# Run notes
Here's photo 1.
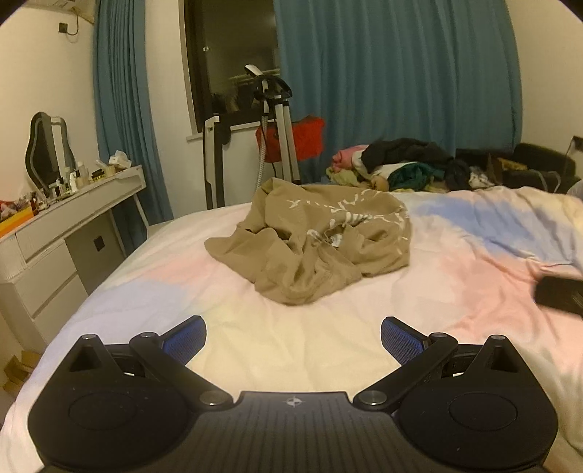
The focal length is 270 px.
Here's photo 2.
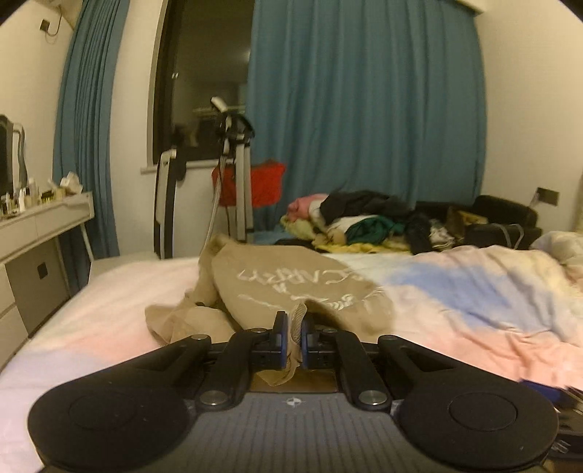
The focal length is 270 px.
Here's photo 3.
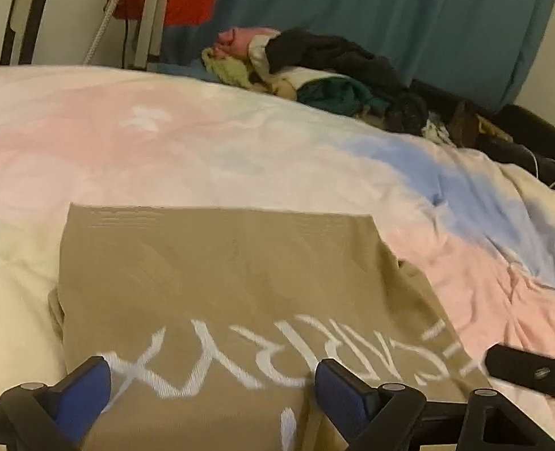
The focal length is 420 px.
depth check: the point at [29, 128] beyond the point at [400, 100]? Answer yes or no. No
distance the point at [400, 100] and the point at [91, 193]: About 1229 millimetres
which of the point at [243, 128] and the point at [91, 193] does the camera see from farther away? The point at [243, 128]
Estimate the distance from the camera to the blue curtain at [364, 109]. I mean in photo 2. About 1355 millimetres
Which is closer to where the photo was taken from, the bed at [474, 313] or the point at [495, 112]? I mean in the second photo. The bed at [474, 313]
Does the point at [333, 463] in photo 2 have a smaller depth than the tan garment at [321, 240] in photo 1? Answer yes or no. Yes
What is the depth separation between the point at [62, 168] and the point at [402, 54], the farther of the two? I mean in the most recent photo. About 1225 millimetres
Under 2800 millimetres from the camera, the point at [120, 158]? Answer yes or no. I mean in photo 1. Yes
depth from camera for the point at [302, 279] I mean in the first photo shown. About 368 millimetres
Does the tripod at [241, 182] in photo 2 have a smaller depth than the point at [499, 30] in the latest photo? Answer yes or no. Yes
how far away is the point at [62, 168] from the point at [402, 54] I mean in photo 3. About 1553 millimetres
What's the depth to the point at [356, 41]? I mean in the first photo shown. About 1188 millimetres
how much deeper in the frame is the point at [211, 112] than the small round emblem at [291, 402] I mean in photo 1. About 1645 millimetres
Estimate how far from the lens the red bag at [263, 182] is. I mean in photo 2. About 1203 millimetres
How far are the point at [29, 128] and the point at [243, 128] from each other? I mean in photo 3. About 261 millimetres
